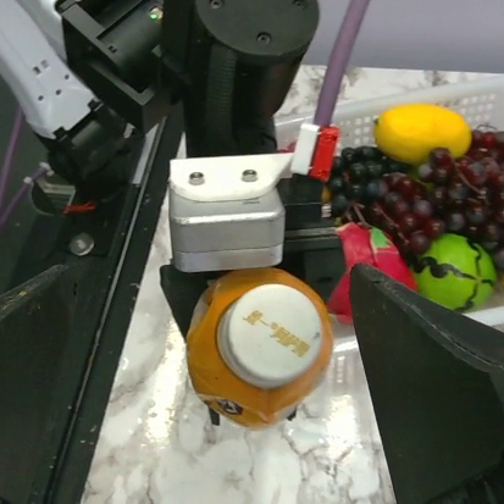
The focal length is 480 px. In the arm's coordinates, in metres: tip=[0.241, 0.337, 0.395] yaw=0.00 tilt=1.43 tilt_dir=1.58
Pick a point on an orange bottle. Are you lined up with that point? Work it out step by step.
Orange bottle: at (260, 333)
Spot straight below the gripper: (218, 311)
Gap right in the image ~ 0.014 m
Gap up in the image ~ -0.017 m
Image right, in the arm's axes = (cos(yaw), sin(yaw)) = (cos(0.00), sin(0.00)) = (1.000, 0.000)
Image up, in the arm's axes = (-sin(yaw), cos(yaw)) = (0.000, 1.000)
Move = gap right * image right + gap up * image up = 0.014 * (1.000, 0.000) + (-0.017) * (0.000, 1.000) = (0.014, -0.017) m
Target = tip + move = (0.241, 0.337) + (0.014, -0.017) = (0.255, 0.320) m
Distance to move = sqrt(0.014**2 + (-0.017)**2) = 0.022 m
Lined up (within 0.02 m)? 0.022 >= 0.02, so no
